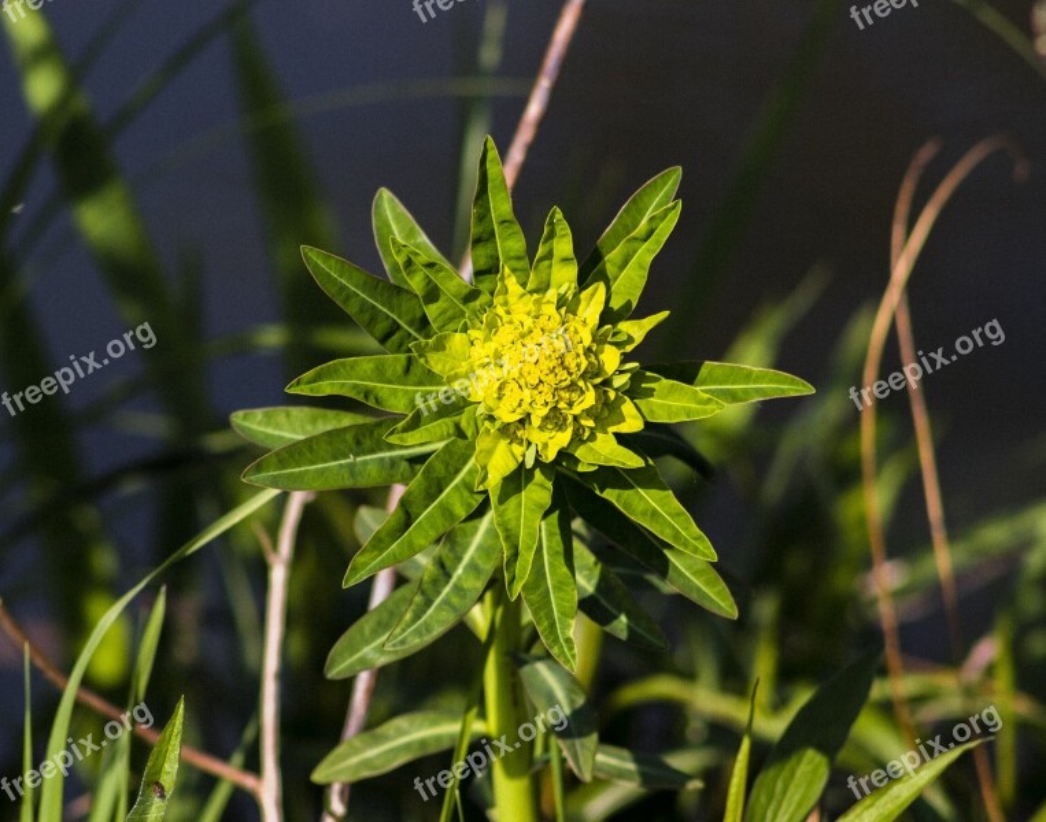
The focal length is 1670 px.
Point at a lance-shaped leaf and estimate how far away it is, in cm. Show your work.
Location: (339, 461)
Edges: (244, 473), (435, 448)
Size in the image = √((435 - 244)² + (473 - 448)²) = 193 px
Actual size ≈ 4.4 cm
Distance from the camera = focal length × actual size / size in the image = 1670 × 4.4 / 193 = 38.1 cm
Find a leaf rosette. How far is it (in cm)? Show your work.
Location: (509, 426)
Edges: (488, 139), (566, 665)
Size in the image = √((566 - 488)² + (665 - 139)²) = 532 px
Actual size ≈ 12.2 cm
Distance from the camera = focal length × actual size / size in the image = 1670 × 12.2 / 532 = 38.3 cm
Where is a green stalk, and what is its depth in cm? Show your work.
Location: (507, 714)
Edges: (496, 585), (516, 821)
Size in the image = √((516 - 496)² + (821 - 585)²) = 237 px
Actual size ≈ 6.1 cm
Distance from the camera = focal length × actual size / size in the image = 1670 × 6.1 / 237 = 43.0 cm
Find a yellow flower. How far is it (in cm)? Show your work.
Location: (536, 376)
Edges: (490, 304), (588, 466)
Size in the image = √((588 - 490)² + (466 - 304)²) = 189 px
Actual size ≈ 4.3 cm
Distance from the camera = focal length × actual size / size in the image = 1670 × 4.3 / 189 = 38.0 cm
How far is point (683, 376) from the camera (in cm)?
39.0
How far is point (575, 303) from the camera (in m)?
0.384
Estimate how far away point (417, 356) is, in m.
0.381
